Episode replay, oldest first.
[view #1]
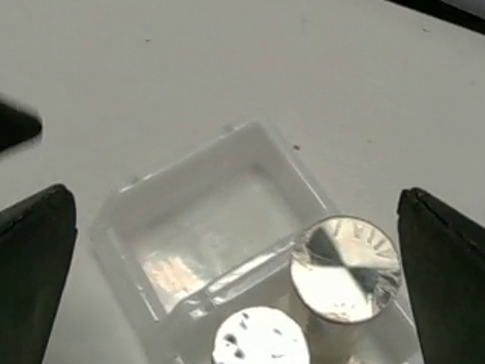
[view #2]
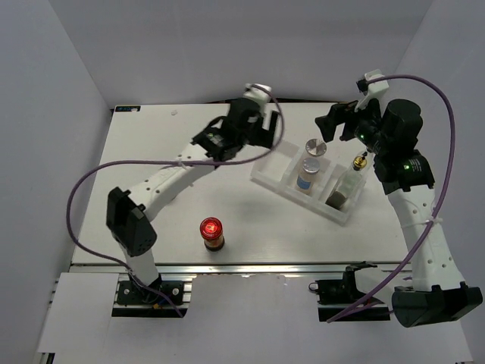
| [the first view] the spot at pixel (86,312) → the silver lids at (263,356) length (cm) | 22.4 |
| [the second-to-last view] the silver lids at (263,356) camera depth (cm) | 35.9 |
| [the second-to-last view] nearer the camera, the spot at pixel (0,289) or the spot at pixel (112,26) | spot at pixel (0,289) |
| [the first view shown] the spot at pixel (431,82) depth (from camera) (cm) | 61.4 |
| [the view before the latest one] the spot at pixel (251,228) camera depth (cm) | 55.5 |
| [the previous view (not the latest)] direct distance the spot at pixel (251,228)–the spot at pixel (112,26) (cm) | 28.7 |
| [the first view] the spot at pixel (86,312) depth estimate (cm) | 52.9 |
